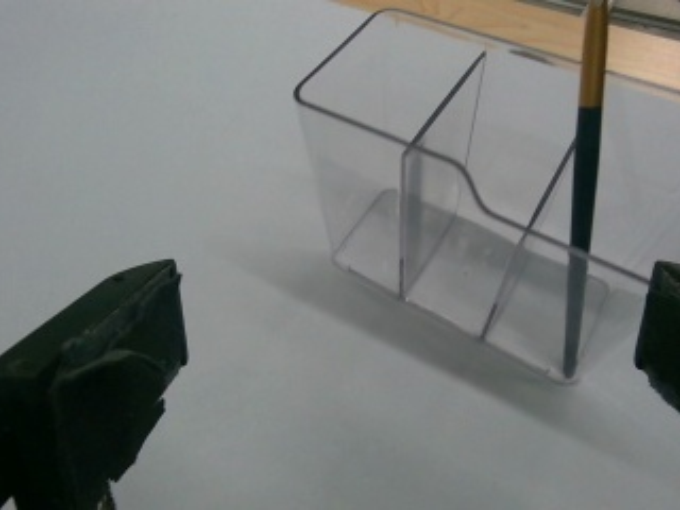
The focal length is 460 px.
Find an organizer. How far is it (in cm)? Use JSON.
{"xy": [432, 185], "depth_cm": 14.0}
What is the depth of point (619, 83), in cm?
14.7
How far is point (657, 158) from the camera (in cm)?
15.9
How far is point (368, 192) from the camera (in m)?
0.164
